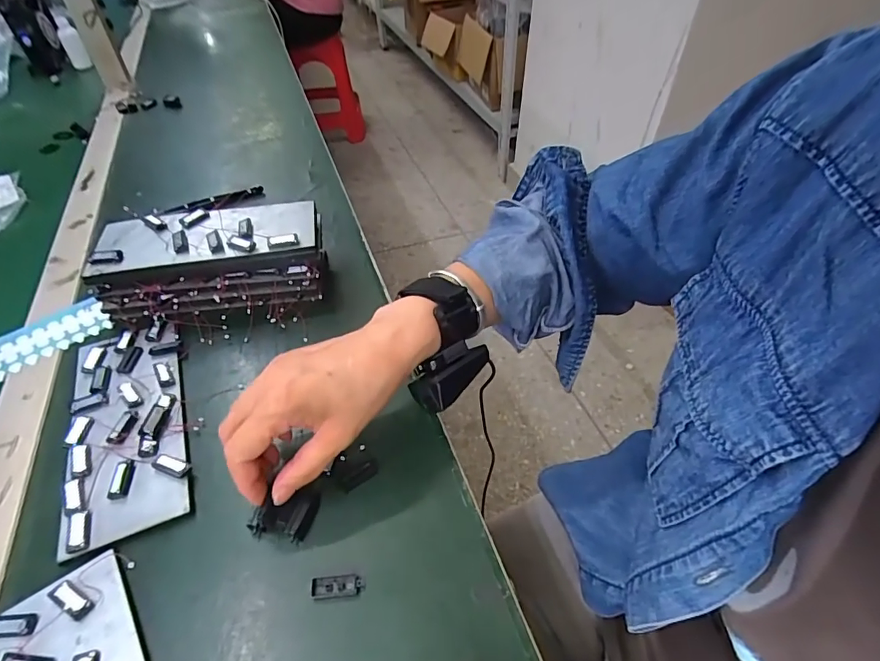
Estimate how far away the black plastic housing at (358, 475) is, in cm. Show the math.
Edges: (343, 482), (377, 462)
Real span ≈ 2.9 cm
Apparent span = √((377 - 343)² + (482 - 462)²) = 39 px
Focal length ≈ 470 px
Depth = focal length × real span / apparent span = 470 × 2.9 / 39 = 34.9 cm
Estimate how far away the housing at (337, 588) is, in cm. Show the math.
Edges: (310, 589), (363, 584)
Real span ≈ 3.3 cm
Apparent span = √((363 - 310)² + (589 - 584)²) = 53 px
Depth = focal length × real span / apparent span = 470 × 3.3 / 53 = 29.3 cm
